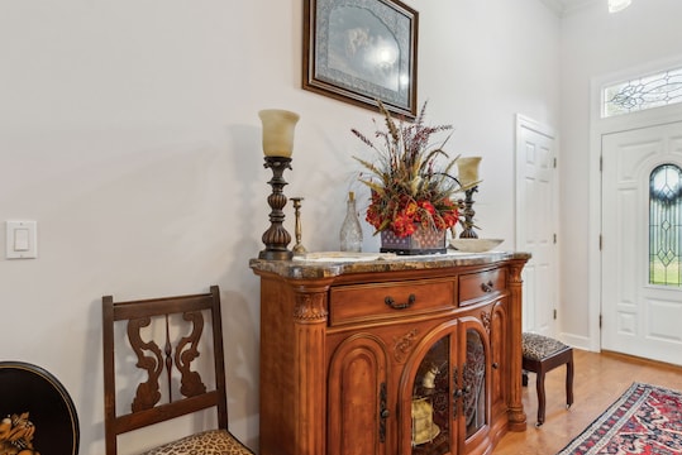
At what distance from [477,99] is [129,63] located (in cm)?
235

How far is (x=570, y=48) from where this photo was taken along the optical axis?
3845 mm

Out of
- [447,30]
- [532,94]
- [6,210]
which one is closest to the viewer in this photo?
[6,210]

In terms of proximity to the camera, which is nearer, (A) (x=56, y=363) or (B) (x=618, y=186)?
(A) (x=56, y=363)

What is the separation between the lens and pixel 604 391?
2773mm

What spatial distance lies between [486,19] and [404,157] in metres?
1.86

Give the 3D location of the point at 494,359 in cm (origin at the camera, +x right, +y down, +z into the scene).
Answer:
(79, 69, 200)

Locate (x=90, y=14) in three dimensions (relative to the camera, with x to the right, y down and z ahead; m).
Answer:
(-0.85, -0.73, 1.33)

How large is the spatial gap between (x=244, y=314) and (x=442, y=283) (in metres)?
0.86

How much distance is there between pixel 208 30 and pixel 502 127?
94.8 inches

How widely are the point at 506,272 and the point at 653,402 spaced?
1532mm

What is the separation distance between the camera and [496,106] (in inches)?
121

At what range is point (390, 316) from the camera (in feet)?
4.85

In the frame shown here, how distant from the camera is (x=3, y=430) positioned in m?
1.01

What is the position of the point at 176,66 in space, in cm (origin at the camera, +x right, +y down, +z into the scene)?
(-63, -62, 150)

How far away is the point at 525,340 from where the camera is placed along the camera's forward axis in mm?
2461

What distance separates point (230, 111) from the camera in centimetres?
164

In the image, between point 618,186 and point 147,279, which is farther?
point 618,186

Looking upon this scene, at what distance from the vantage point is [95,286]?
4.38ft

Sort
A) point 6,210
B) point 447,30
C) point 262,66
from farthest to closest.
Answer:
1. point 447,30
2. point 262,66
3. point 6,210

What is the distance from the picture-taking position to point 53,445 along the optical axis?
108 centimetres

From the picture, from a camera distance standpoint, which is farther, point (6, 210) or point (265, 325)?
point (265, 325)

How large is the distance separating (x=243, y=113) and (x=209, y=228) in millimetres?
520
